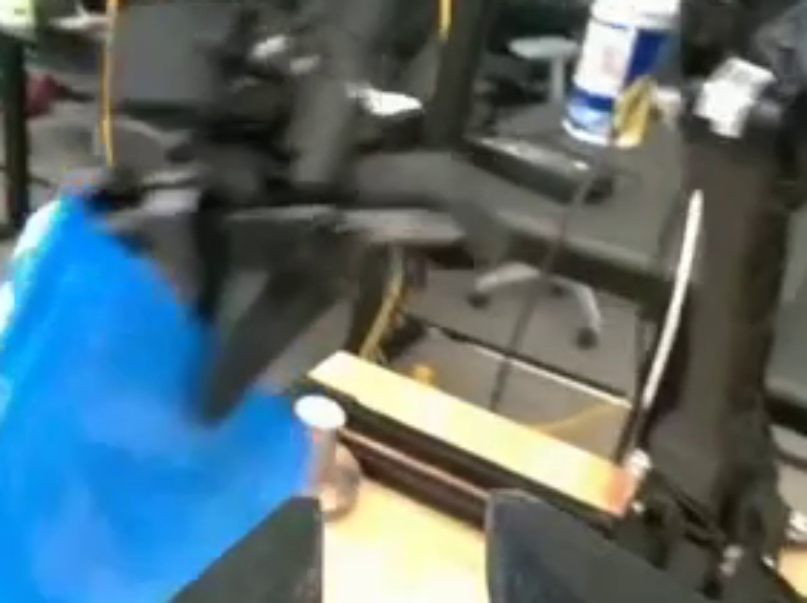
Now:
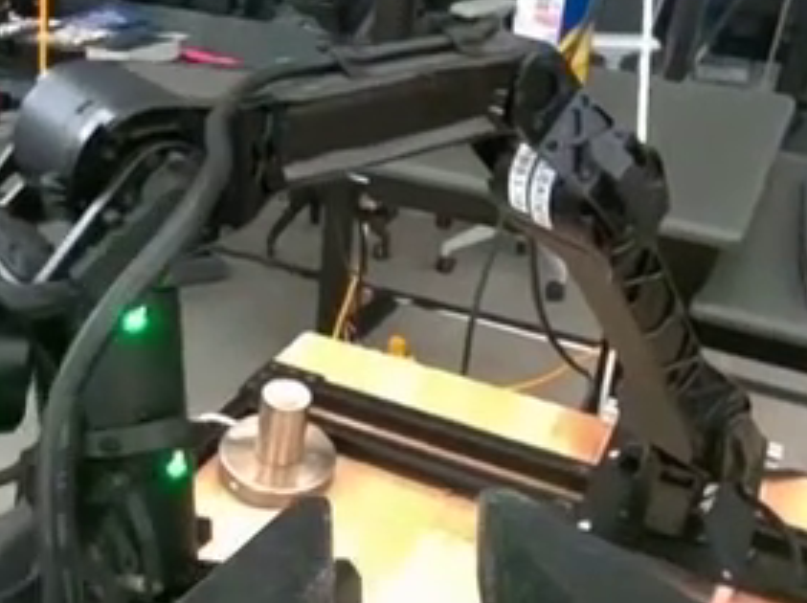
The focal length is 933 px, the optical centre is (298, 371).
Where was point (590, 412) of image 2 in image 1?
[616, 462]
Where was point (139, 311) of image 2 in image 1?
moved
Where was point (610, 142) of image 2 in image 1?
moved
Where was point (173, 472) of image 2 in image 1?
moved
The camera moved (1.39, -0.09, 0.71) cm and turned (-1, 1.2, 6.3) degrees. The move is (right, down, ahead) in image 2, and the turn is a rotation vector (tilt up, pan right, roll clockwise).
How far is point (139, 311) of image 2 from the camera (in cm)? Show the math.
Same point in image 1: it moved, so can't triangulate
Depth by eye ≈ 33.0 cm
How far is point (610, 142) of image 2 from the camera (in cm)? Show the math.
Same point in image 1: it moved, so can't triangulate
Depth by eye ≈ 45.0 cm
